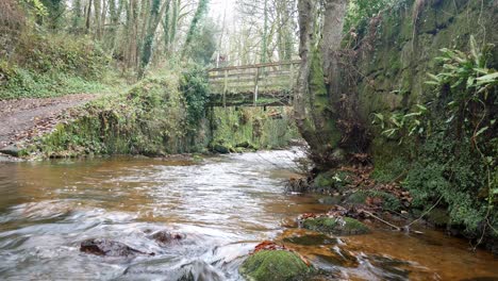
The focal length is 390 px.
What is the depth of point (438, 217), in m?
5.793
